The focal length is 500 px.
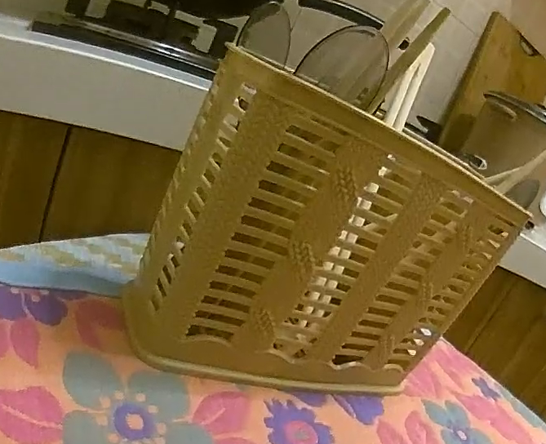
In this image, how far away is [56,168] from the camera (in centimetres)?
35.2

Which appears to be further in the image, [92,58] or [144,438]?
[92,58]

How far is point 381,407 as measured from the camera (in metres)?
0.29

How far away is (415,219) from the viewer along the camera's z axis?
232 mm

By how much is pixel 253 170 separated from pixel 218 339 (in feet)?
0.28

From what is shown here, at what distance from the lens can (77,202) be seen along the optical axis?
371 millimetres

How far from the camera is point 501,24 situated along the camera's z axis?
1.15m

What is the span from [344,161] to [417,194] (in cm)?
4.3

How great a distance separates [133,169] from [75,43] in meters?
0.12

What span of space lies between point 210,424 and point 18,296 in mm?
114

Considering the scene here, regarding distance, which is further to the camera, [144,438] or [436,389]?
[436,389]

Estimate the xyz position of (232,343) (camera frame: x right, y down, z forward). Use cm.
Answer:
(-2.0, 5.8, 23.6)

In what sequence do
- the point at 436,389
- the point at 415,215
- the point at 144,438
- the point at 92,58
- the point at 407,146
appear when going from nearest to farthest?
the point at 144,438, the point at 407,146, the point at 415,215, the point at 92,58, the point at 436,389

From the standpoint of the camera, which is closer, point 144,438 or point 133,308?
point 144,438

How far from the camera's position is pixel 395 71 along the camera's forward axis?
0.640 ft

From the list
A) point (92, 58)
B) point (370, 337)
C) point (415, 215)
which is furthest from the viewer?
point (92, 58)

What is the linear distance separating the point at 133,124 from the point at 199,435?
0.23 m

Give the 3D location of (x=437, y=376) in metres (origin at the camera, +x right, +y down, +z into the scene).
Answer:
(0.130, 0.115, 0.362)

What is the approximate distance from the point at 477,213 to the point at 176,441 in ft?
0.60

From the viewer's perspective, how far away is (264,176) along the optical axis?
0.657 ft

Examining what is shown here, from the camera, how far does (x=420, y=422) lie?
11.48 inches

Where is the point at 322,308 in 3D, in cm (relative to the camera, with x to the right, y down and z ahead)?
(2.5, 4.2, 24.2)

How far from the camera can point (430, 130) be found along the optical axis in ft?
2.58
